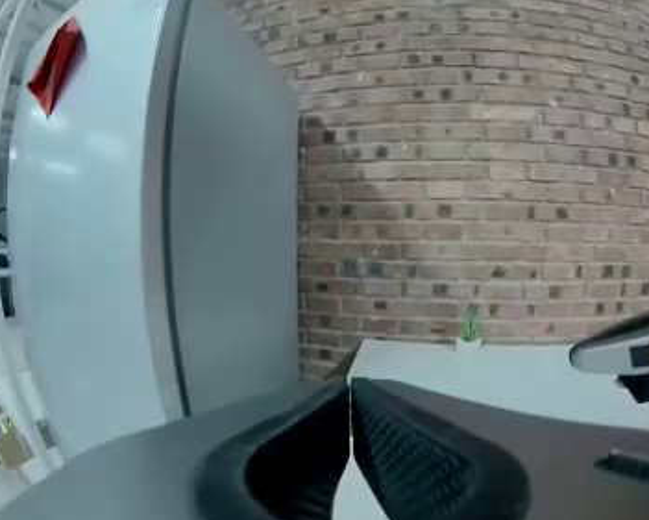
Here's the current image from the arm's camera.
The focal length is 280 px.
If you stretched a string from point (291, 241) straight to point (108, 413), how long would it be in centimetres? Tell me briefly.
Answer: Looks like 56.7 cm.
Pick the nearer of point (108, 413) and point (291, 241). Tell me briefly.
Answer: That would be point (108, 413).
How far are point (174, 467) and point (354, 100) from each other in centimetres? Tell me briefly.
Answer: ~90.8 cm
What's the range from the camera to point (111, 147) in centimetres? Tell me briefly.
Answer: Somewhere near 28.6 cm.
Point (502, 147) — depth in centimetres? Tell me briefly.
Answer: The depth is 67.4 cm.
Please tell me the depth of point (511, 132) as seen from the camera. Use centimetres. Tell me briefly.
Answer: Looks like 65.9 cm.
